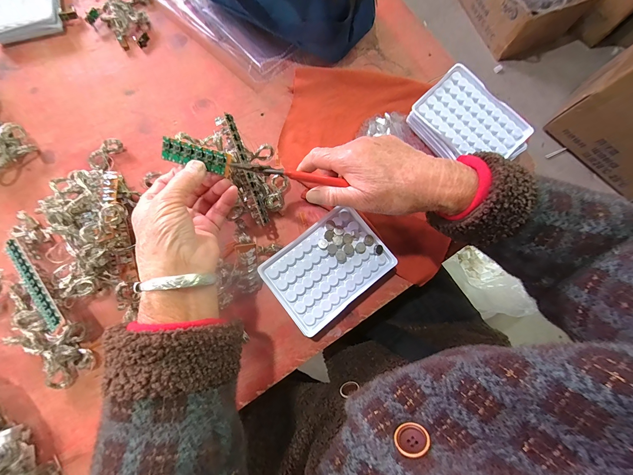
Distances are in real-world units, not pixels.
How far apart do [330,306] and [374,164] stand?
0.16 m

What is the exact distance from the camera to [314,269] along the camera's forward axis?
0.30 meters

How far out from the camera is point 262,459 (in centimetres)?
35.6

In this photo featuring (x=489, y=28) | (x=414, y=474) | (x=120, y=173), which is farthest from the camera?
(x=489, y=28)

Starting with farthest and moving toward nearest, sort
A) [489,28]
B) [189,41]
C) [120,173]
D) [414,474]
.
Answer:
1. [489,28]
2. [189,41]
3. [120,173]
4. [414,474]

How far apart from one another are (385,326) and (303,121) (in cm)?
30.2

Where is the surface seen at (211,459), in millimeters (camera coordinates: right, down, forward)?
(-72, 152, 186)

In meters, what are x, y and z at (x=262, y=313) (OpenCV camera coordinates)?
(-0.063, 0.089, 0.318)

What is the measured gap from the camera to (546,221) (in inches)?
9.41

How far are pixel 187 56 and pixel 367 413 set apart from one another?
1.580 feet

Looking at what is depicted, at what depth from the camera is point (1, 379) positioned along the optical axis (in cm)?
29.8

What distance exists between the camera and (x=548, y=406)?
162 millimetres

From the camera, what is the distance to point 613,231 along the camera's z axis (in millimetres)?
235

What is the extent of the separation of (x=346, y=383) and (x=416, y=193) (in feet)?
0.81

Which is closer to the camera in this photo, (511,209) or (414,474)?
(414,474)

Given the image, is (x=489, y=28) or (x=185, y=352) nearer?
(x=185, y=352)

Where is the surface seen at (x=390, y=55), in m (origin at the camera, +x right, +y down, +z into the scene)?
(0.107, -0.264, 0.395)

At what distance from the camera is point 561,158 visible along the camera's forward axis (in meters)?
0.95

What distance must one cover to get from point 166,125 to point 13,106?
0.21 m

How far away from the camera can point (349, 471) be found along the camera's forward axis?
0.691 ft

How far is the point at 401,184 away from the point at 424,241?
130mm

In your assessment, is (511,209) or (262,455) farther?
(262,455)

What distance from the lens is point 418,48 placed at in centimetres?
40.2
